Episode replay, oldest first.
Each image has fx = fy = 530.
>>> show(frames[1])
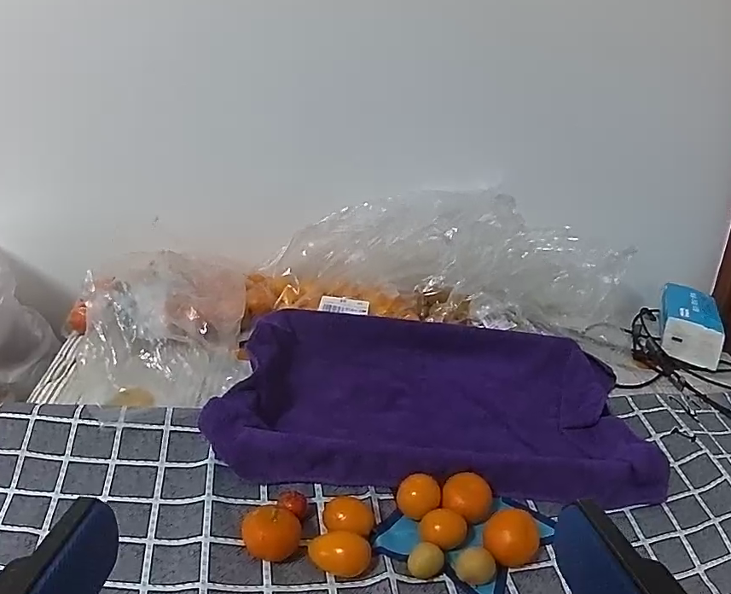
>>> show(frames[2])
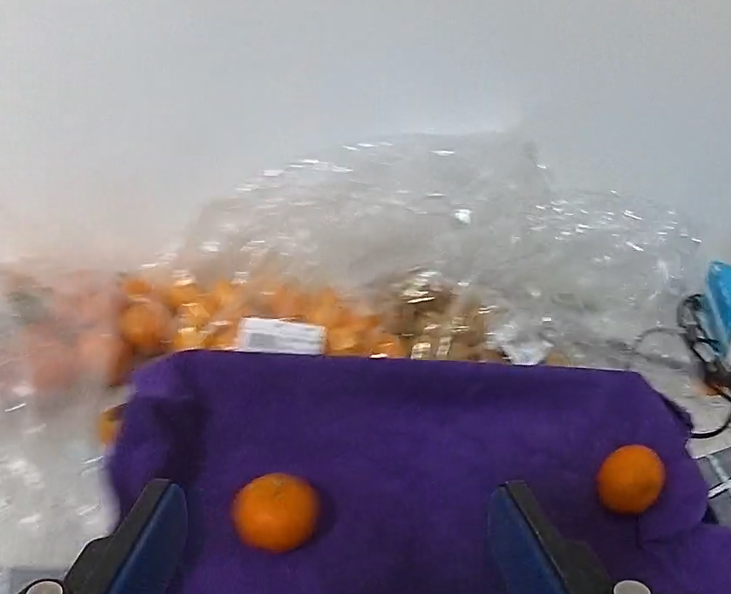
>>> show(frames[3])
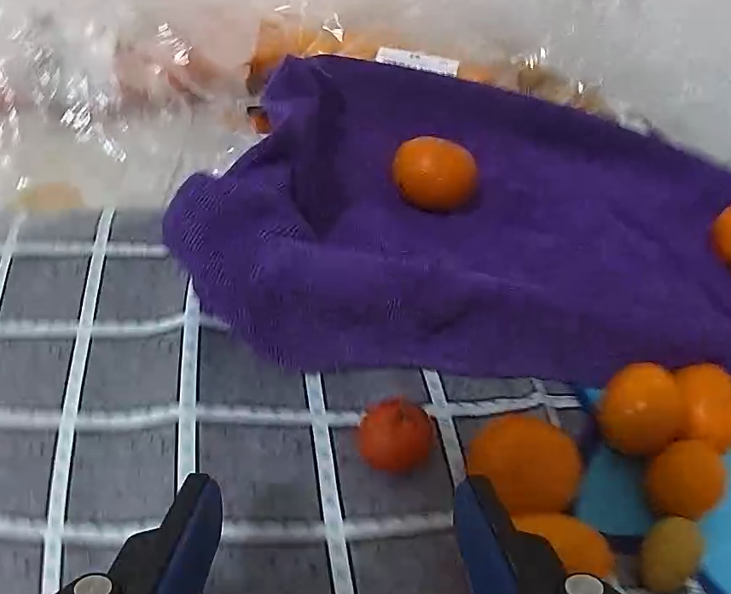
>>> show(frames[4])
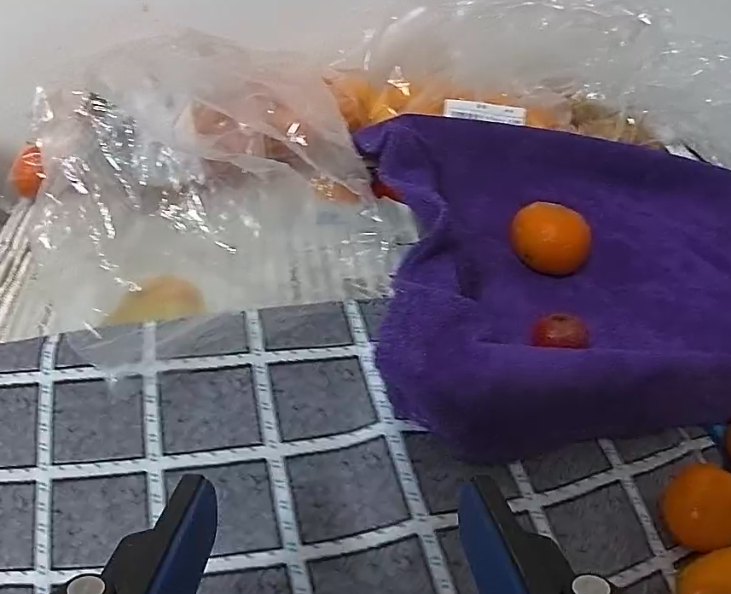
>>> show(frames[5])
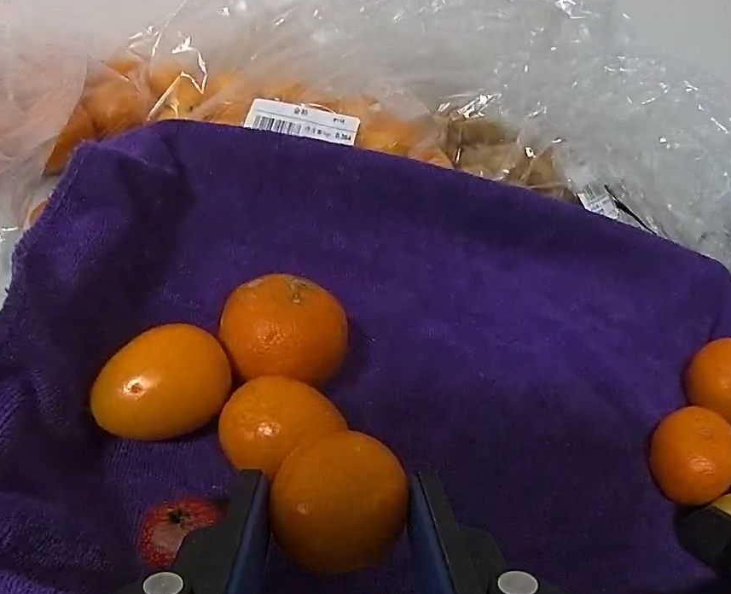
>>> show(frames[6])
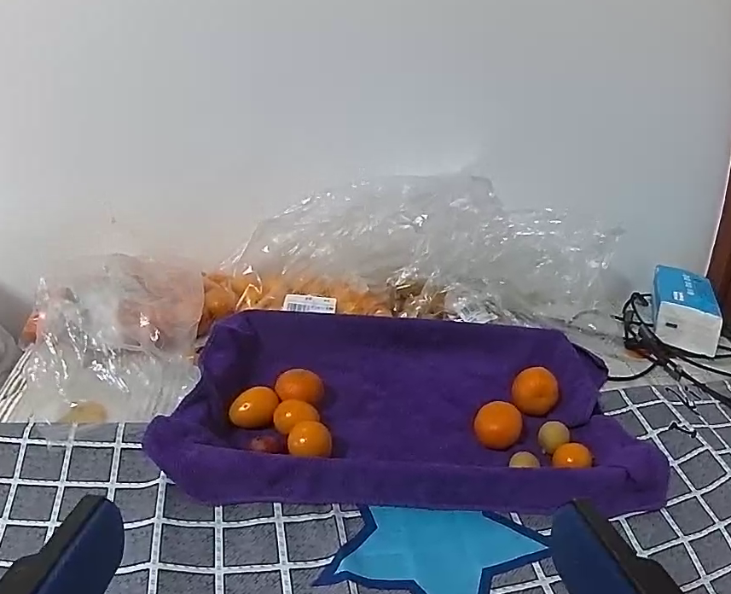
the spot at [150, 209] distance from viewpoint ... 0.597m
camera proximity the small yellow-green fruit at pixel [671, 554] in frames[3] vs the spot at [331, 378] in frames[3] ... the small yellow-green fruit at pixel [671, 554] in frames[3]
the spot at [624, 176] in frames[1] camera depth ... 0.668m
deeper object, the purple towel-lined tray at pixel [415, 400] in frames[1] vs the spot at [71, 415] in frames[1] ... the purple towel-lined tray at pixel [415, 400] in frames[1]
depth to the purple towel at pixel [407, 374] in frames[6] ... 0.493m
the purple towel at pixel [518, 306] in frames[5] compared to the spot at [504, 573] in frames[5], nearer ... the spot at [504, 573] in frames[5]
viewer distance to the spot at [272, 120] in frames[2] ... 0.385m
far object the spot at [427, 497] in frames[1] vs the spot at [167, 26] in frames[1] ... the spot at [167, 26] in frames[1]
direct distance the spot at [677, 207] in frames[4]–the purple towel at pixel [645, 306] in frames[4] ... 0.144m
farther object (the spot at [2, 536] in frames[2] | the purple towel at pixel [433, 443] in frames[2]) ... the purple towel at pixel [433, 443] in frames[2]
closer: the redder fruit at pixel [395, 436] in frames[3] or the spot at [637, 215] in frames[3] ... the redder fruit at pixel [395, 436] in frames[3]
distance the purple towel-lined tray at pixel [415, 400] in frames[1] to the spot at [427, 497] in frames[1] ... 0.144m
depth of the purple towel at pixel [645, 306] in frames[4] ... 0.249m
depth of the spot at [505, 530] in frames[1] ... 0.325m
